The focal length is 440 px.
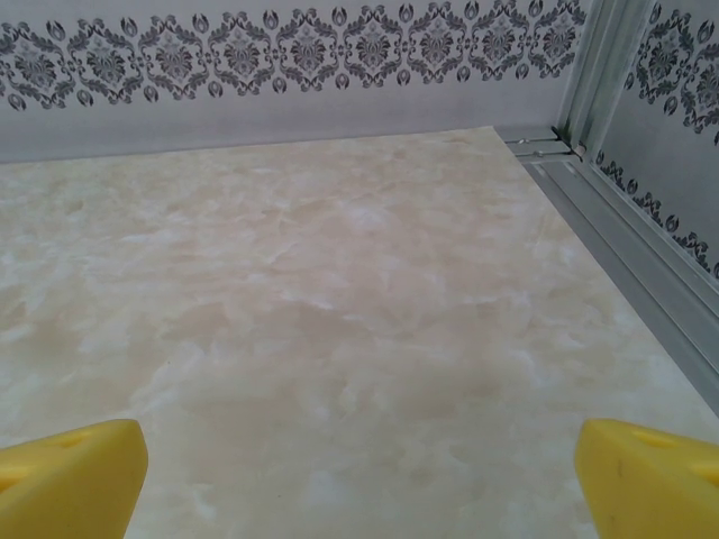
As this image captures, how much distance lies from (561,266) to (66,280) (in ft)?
0.981

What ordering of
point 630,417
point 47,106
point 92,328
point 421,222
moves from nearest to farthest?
point 630,417 → point 92,328 → point 421,222 → point 47,106

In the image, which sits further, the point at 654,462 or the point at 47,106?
the point at 47,106

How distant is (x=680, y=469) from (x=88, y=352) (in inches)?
9.60

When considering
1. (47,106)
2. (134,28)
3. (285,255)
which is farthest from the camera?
(47,106)

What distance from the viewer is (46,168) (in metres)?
0.350

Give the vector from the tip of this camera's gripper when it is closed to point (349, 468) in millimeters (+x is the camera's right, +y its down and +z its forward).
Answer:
(-5, 50, 100)

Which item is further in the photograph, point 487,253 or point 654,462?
point 487,253

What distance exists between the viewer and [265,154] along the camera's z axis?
36.8 cm

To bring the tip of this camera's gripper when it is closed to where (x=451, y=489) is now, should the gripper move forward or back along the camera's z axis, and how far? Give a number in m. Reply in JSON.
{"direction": "forward", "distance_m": 0.094}

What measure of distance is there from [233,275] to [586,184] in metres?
0.314

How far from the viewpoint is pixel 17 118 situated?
1.276 feet

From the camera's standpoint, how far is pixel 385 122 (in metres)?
0.428

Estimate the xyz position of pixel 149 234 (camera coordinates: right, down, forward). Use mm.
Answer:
(-138, -27, 290)

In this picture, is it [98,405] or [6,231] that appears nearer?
[98,405]

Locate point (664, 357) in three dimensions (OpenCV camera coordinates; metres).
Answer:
(0.157, 0.043, 0.225)

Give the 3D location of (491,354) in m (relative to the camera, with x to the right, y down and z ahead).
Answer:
(0.067, 0.041, 0.226)

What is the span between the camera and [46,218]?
301mm

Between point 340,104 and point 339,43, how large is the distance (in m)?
0.054

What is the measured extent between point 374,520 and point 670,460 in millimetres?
135

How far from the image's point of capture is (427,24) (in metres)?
0.371

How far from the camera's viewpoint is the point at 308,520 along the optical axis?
177 mm

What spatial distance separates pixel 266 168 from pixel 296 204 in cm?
5.8

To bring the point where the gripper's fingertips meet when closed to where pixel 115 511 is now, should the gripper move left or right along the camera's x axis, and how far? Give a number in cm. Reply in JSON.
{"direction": "left", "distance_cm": 4.7}

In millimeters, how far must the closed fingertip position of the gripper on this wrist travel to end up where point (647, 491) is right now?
51

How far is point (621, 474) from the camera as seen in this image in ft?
0.257

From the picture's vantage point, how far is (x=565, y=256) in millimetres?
281
